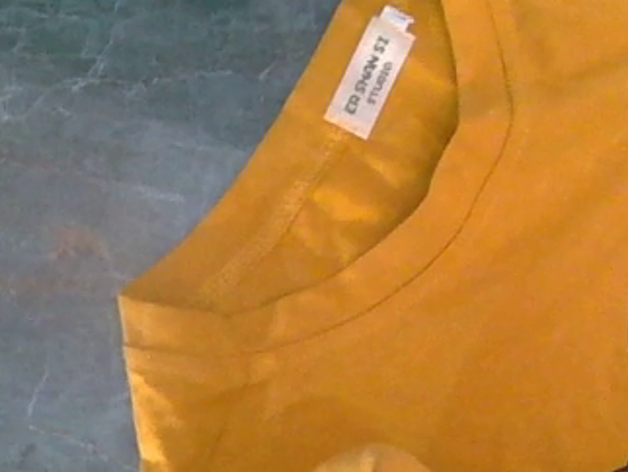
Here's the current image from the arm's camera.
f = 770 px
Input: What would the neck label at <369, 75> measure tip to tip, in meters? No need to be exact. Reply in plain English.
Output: Taking its longest dimension, the neck label at <369, 75> measures about 0.05 meters.
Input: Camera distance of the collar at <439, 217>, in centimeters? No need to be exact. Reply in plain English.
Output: Along the camera's viewing axis, the collar at <439, 217> is 26 centimeters out.
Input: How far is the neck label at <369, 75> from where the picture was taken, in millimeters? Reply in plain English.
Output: The neck label at <369, 75> is at a depth of 268 millimeters.
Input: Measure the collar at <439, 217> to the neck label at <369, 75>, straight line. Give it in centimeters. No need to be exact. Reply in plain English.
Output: Taking depth into account, the collar at <439, 217> and the neck label at <369, 75> are 6 centimeters apart.
